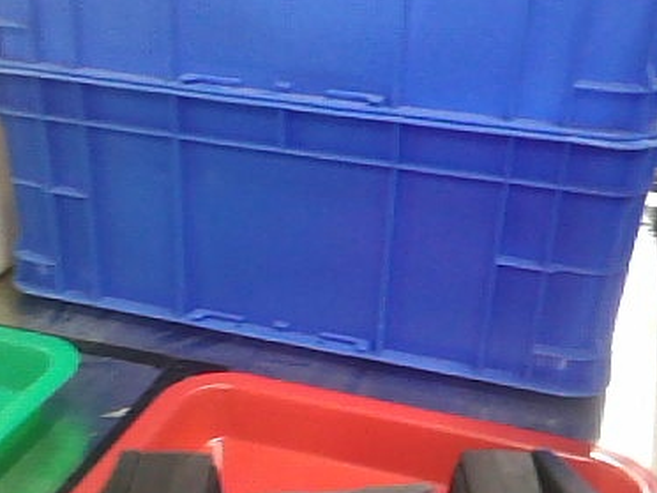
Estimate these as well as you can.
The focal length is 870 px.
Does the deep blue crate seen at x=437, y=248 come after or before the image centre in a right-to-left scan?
before
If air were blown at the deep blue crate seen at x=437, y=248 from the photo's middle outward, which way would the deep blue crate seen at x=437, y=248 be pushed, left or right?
right
